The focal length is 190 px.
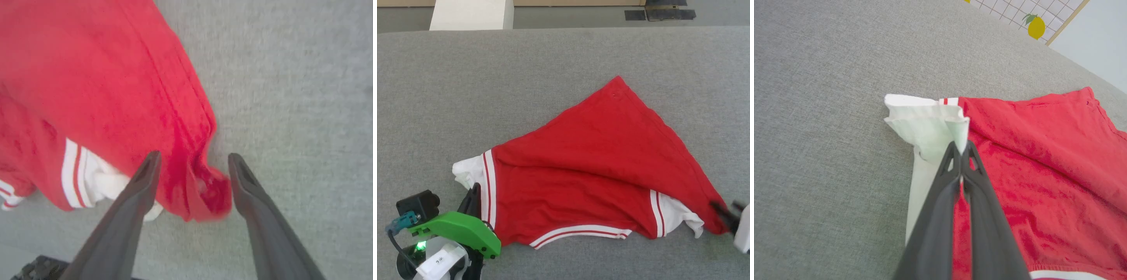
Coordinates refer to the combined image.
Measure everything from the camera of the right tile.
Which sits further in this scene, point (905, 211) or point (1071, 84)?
point (1071, 84)

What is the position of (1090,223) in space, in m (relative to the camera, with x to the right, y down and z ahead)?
(0.159, 0.090, 0.189)

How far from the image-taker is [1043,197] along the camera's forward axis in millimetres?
186

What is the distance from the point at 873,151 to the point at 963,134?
0.320 ft

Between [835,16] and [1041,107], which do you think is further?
[1041,107]

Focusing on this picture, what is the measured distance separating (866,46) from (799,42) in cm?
6.1

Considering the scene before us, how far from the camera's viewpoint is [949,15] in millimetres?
285

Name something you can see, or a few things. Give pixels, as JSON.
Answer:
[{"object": "white sleeve", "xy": [923, 124]}]

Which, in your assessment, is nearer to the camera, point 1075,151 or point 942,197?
point 942,197

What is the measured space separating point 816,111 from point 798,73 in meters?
0.043

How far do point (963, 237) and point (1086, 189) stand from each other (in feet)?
0.530

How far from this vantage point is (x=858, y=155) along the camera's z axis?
160mm

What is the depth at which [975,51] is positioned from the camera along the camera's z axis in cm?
26.1

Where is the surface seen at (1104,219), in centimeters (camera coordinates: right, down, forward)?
(18.6, 9.1, 19.9)

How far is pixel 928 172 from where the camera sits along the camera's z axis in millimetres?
157

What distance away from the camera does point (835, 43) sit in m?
0.196

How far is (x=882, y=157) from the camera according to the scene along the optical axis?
0.165 meters

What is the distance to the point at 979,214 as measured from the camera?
65 millimetres
